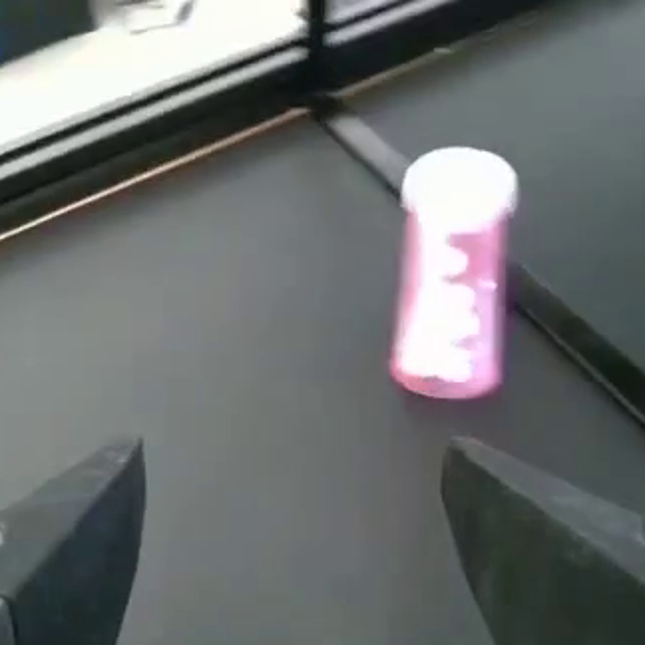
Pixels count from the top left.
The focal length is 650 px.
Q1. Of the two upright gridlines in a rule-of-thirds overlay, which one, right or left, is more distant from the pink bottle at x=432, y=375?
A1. Left

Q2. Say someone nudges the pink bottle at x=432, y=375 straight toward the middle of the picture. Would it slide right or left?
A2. Left

